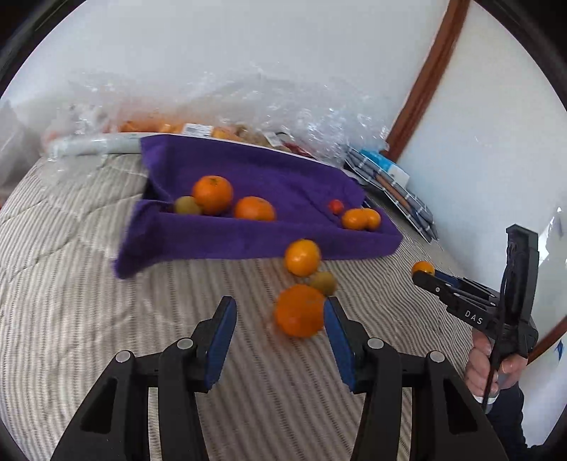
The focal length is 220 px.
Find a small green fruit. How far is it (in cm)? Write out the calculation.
Pixel: (323, 282)
Endpoints: (312, 274), (336, 290)
Span in pixels = √((336 − 312)² + (290 − 274)²) = 29 px
Real span ≈ 2.6 cm
Distance from the camera = focal length × real span / span in pixels = 220 × 2.6 / 29 = 19.7 cm
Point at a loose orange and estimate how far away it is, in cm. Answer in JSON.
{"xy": [300, 310], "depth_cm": 14.5}
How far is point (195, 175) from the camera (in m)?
0.263
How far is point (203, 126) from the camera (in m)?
0.345
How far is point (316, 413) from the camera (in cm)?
11.4
